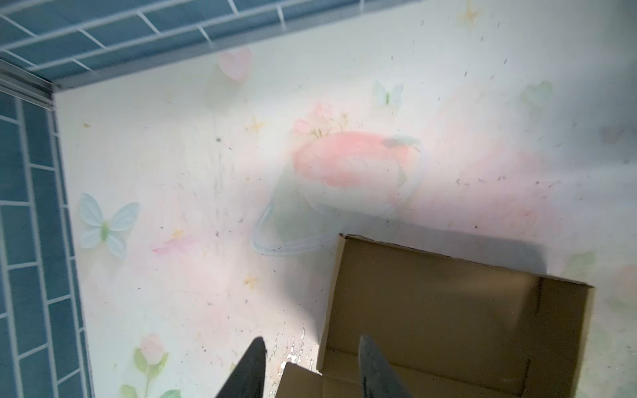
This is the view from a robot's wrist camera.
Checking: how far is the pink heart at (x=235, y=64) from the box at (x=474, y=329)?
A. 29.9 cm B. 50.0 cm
B. 50.0 cm
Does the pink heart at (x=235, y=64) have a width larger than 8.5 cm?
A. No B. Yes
A. No
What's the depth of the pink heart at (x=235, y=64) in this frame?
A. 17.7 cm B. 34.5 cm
B. 34.5 cm
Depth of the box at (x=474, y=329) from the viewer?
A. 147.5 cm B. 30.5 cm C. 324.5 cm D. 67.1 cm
B. 30.5 cm
